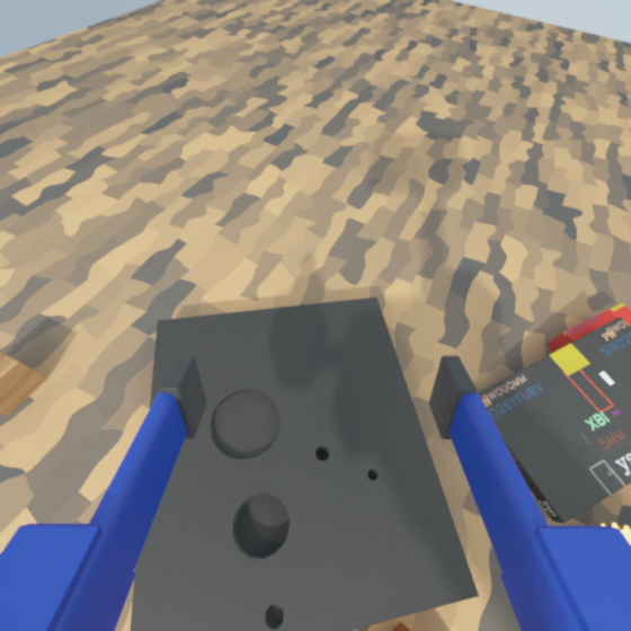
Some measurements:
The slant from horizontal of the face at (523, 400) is 13°.
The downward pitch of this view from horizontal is 57°.
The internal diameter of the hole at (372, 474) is 0.006 m.
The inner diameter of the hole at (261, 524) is 0.027 m.
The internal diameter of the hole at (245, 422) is 0.038 m.
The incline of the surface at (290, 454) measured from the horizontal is 0°.
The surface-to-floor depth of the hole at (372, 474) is 0.007 m.
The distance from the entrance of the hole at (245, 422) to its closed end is 0.004 m.
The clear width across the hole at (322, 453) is 0.008 m.
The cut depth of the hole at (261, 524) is 0.011 m.
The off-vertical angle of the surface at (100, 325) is 90°.
